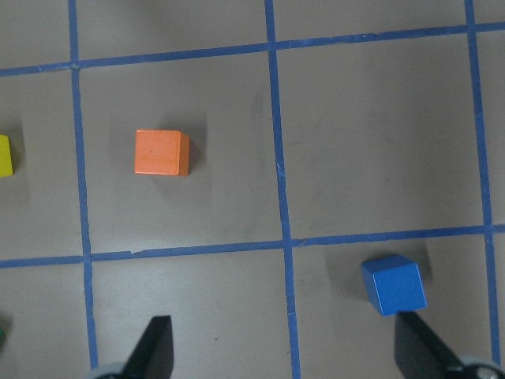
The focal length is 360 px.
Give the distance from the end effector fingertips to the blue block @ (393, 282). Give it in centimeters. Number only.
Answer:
26.7
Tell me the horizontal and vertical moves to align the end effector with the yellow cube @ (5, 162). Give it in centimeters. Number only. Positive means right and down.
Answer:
[-31.2, -6.5]
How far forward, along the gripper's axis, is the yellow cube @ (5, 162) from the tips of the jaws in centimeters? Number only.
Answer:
28.6
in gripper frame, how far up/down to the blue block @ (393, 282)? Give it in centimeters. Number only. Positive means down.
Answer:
6.1
